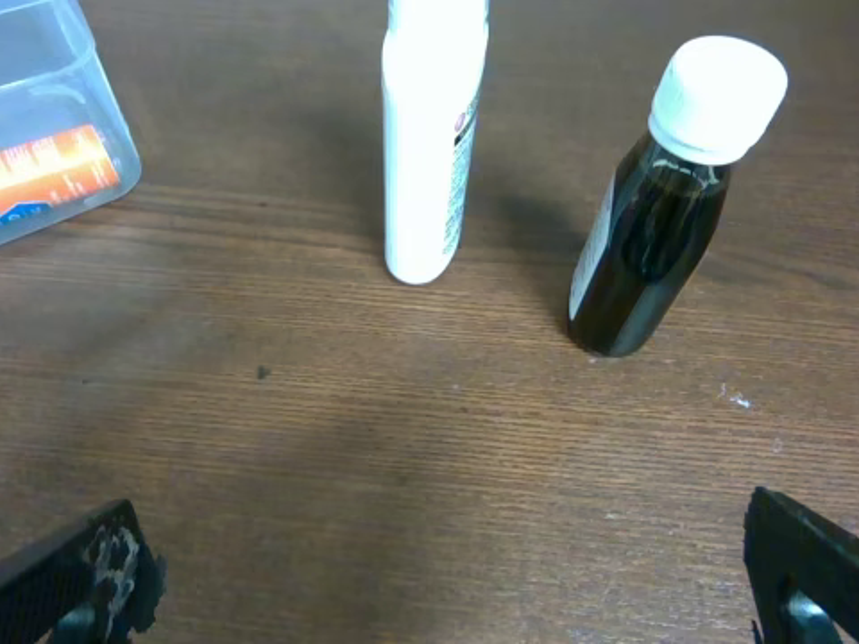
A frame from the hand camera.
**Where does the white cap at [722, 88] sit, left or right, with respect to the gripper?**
For the white cap at [722, 88], it's right.

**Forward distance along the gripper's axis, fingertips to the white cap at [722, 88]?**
Estimated 89 mm.

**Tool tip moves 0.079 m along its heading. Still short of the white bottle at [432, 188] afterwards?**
Yes

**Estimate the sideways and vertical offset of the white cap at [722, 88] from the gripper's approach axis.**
Move 77 mm to the right and 64 mm up.

